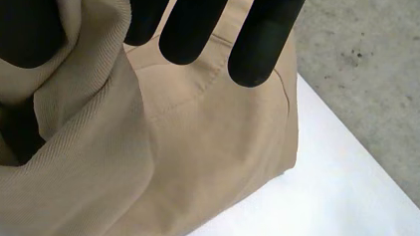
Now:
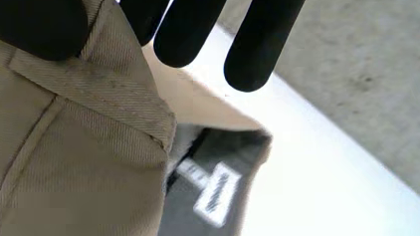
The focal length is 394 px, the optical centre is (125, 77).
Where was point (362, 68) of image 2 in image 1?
[355, 43]
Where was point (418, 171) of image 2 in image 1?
[392, 151]
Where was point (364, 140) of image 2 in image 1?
[345, 116]
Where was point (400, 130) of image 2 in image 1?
[382, 109]
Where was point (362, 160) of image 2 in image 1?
[338, 132]
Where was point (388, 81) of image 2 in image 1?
[378, 58]
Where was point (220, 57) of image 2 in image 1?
hidden
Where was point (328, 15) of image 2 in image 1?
out of view
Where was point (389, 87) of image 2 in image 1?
[378, 64]
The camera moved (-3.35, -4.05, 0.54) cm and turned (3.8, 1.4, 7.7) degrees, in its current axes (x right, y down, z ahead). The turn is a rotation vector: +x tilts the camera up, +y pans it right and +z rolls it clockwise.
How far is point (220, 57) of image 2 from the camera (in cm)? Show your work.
In image 1: hidden, so can't triangulate
Depth by eye ≈ 53.7 cm
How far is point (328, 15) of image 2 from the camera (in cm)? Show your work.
In image 1: out of view, so can't triangulate
Depth by eye ≈ 55.9 cm
